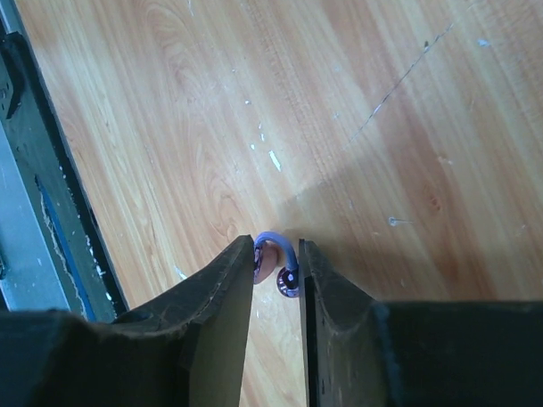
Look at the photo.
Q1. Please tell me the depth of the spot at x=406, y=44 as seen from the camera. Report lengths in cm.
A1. Looks like 10.6 centimeters.

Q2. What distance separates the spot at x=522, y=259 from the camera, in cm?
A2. Looks like 9.7 centimeters.

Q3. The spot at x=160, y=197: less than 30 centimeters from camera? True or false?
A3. True

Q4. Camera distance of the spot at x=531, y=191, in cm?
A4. It's about 9.2 centimeters away.

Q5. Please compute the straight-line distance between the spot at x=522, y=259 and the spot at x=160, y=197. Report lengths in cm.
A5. My estimate is 18.6 centimeters.

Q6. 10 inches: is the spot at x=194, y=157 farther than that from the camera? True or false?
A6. False

